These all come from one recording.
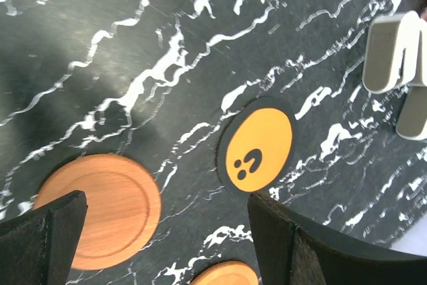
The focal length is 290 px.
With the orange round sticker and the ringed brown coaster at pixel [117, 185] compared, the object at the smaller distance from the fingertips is the ringed brown coaster.
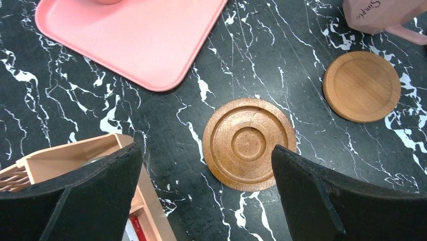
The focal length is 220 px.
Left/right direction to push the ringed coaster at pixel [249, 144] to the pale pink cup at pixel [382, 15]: right.
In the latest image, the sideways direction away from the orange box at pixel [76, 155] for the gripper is right.
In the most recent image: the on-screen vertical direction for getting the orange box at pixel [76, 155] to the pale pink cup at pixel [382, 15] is up
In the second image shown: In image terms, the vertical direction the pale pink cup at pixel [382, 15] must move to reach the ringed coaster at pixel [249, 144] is down.
